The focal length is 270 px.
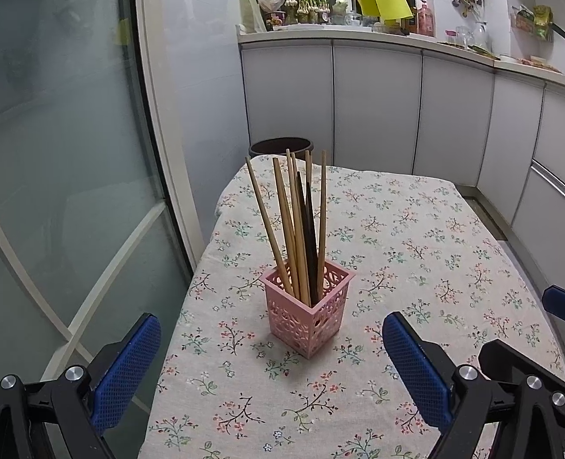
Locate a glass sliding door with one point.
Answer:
(29,171)

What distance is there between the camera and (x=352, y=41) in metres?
0.935

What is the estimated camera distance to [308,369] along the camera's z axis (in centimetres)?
30.0

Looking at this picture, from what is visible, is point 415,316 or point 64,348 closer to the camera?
point 64,348

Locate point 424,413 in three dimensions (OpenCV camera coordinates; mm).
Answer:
(46, 58, 64)

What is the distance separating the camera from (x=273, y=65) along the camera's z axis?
3.441 feet

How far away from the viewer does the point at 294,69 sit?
104.9cm

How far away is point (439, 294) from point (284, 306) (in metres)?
0.268

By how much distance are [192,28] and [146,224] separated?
0.647 m

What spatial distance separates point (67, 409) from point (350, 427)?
281mm

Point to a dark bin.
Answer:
[280, 147]

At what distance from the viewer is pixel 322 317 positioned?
0.286 meters

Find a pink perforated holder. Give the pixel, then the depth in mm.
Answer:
(305, 311), 259 mm

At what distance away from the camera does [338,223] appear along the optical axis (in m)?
0.550

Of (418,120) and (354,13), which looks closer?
(418,120)

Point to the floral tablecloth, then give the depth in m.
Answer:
(406, 260), 0.454 m

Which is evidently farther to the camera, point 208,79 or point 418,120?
point 418,120

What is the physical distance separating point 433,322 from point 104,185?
18.53 inches

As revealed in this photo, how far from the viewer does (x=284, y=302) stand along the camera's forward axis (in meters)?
0.283

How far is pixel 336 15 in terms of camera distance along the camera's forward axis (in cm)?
130.7

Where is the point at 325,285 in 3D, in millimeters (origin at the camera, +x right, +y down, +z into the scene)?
(53, 68, 328)
